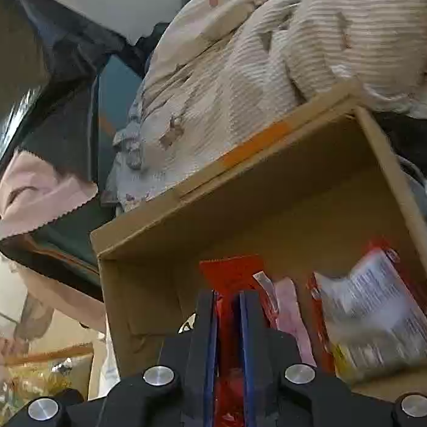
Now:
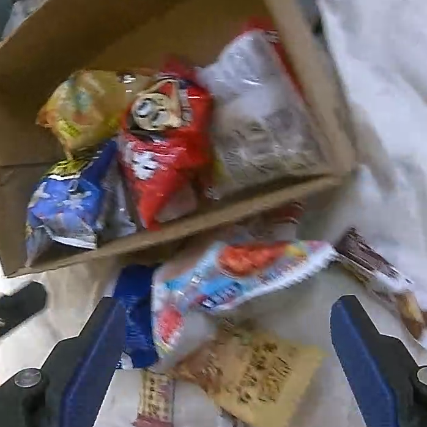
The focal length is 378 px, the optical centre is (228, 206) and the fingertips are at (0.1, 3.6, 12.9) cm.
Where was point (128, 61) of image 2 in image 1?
[256, 251]
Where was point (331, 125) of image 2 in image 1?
out of view
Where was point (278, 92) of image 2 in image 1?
[402, 305]
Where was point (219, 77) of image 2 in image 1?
[351, 295]
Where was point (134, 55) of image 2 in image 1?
[262, 246]
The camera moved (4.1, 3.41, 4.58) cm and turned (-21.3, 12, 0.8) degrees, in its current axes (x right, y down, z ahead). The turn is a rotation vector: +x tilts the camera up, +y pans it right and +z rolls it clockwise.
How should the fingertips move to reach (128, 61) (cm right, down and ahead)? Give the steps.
In image 1: (256, 251)
Lens distortion: too large to triangulate
Depth ≈ 30.9 cm
Right of the camera ≈ -8.9 cm
Down from the camera ≈ -12.8 cm
From the fingertips = (right, down, depth) − fingertips = (-8.9, -12.8, 30.9) − (0.1, 3.6, 12.9) = (-9.0, -16.4, 18.0) cm
Would the fingertips close on that exact spot? no
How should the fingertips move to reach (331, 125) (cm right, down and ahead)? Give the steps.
In image 1: out of view, so can't triangulate
Depth ≈ 16.9 cm
Right of the camera ≈ 4.8 cm
Down from the camera ≈ -3.8 cm
From the fingertips = (right, down, depth) − fingertips = (4.8, -3.8, 16.9) − (0.1, 3.6, 12.9) = (4.7, -7.4, 4.0) cm
Would the fingertips close on that exact spot? no
